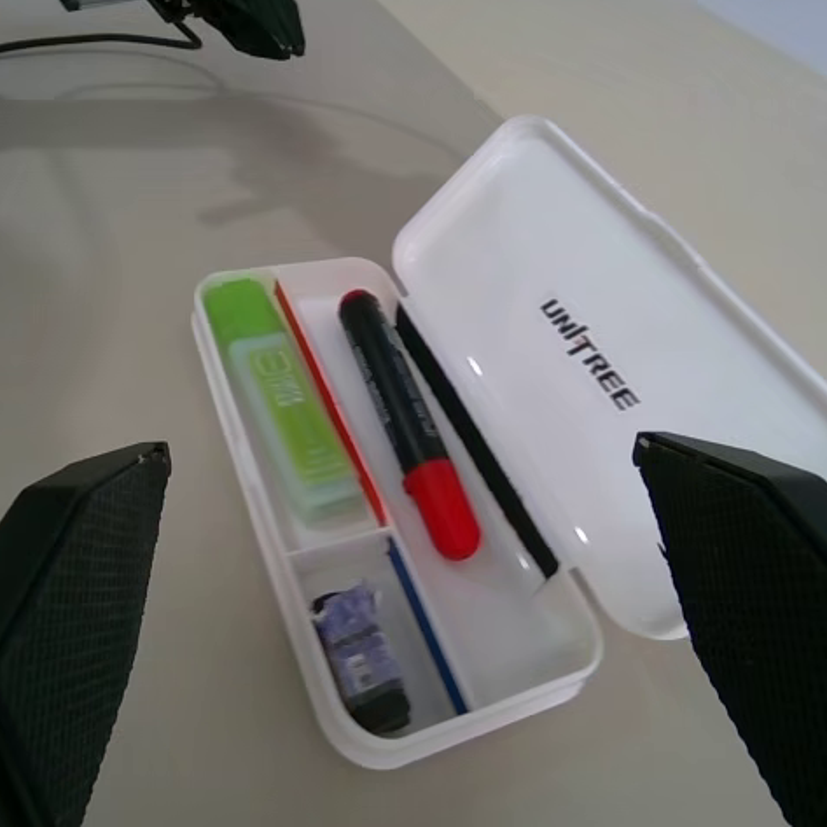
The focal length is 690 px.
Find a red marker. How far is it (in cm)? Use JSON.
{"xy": [434, 485], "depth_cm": 23.9}
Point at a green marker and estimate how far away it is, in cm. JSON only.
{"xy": [250, 333], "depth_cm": 27.4}
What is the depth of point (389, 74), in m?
0.495
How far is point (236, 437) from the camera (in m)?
0.255
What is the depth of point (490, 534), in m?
0.245
